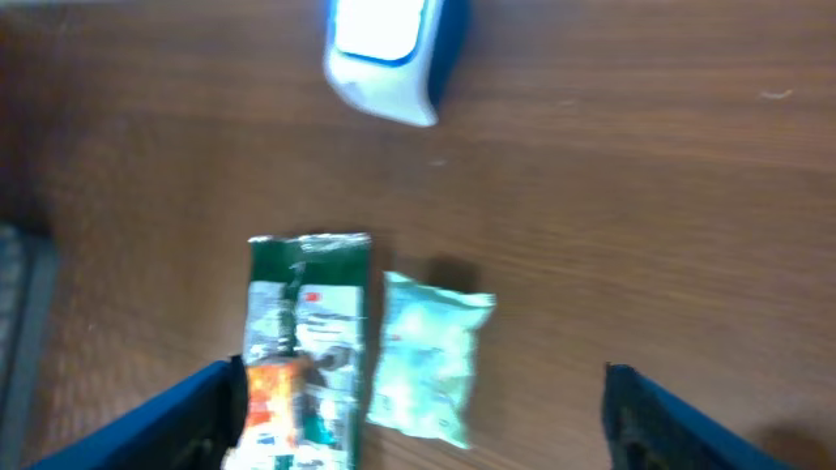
Query: Estimate the offset from the camera to the long green packet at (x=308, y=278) in millimeters, expressed along x forward, y right, z up.
Result: (381, -94, -41)
Query: If the gripper's fingertips are the origin and the axes are the camera's (x forward, y right, z up), what are the white barcode scanner's coordinates in millimeters?
Result: (213, -13, 177)
